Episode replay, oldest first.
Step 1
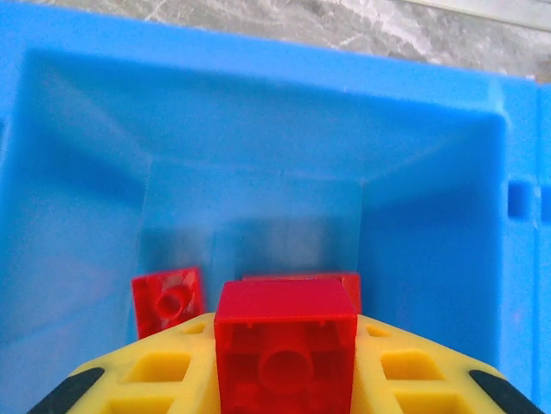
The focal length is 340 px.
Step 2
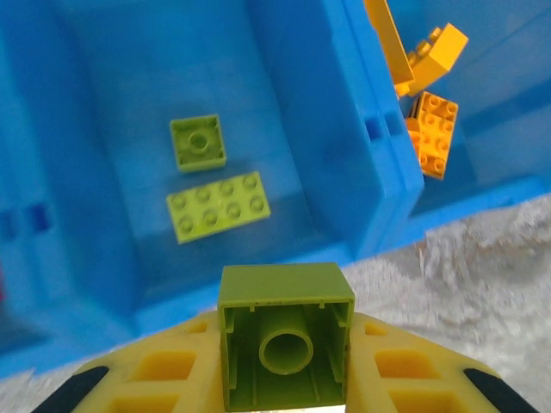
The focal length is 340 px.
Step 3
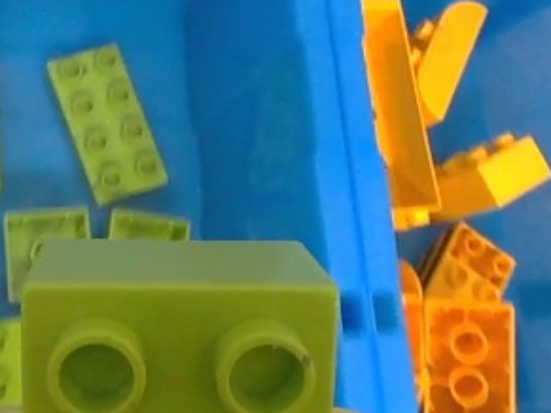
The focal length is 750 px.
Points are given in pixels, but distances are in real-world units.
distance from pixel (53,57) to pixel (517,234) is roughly twenty-three centimetres
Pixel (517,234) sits thirty-six centimetres from the camera.
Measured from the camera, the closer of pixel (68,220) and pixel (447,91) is pixel (68,220).
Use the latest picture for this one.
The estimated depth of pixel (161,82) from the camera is thirty-two centimetres.
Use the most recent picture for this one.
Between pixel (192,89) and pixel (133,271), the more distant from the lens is pixel (192,89).
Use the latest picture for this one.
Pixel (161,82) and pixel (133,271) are twenty-six centimetres apart.
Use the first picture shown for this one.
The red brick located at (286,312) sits nine centimetres from the camera.
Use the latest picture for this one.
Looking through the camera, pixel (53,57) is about thirty centimetres away.
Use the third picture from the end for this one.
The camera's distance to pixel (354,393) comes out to seven centimetres.
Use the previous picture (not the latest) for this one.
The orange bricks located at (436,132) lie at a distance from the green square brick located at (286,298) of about twenty-three centimetres.
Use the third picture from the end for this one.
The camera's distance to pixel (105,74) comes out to nine centimetres.
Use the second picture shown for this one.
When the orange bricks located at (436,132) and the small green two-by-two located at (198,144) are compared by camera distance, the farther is the orange bricks.
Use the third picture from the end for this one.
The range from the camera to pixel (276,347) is nine centimetres.
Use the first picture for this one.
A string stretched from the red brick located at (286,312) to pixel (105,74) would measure eight centimetres.
